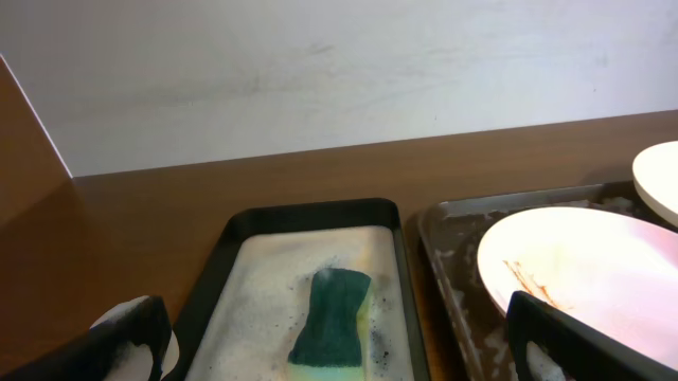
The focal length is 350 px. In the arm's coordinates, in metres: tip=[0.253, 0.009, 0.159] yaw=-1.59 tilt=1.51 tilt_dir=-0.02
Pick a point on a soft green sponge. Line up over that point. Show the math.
Soft green sponge: at (328, 352)
Spot straight below the gripper: below the image
Gap right in the image ~ -0.023 m
Gap up in the image ~ 0.083 m
Image right, in the arm's axes = (cos(yaw), sin(yaw)) = (cos(-1.59), sin(-1.59)) = (-0.019, -1.000)
Image up, in the arm's axes = (-sin(yaw), cos(yaw)) = (1.000, -0.019)
Move = gap right * image right + gap up * image up = -0.023 * (-0.019, -1.000) + 0.083 * (1.000, -0.019) = (0.083, 0.021) m
New position = tip + move = (0.253, 0.009) + (0.083, 0.021) = (0.336, 0.030) m
Length of the move = sqrt(0.083**2 + 0.021**2) = 0.086 m
Lined up before moving (within 0.02 m)? 0.086 >= 0.02, so no
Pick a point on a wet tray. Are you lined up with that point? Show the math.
Wet tray: at (456, 222)
Spot straight below the gripper: below the image
Gap right in the image ~ 0.114 m
Gap up in the image ~ 0.254 m
Image right, in the arm's axes = (cos(yaw), sin(yaw)) = (cos(-1.59), sin(-1.59)) = (-0.019, -1.000)
Image up, in the arm's axes = (-sin(yaw), cos(yaw)) = (1.000, -0.019)
Move = gap right * image right + gap up * image up = 0.114 * (-0.019, -1.000) + 0.254 * (1.000, -0.019) = (0.252, -0.119) m
New position = tip + move = (0.253, 0.009) + (0.252, -0.119) = (0.505, -0.110) m
Length of the move = sqrt(0.252**2 + (-0.119)**2) = 0.279 m
Lined up (within 0.02 m)? 0.279 >= 0.02, so no
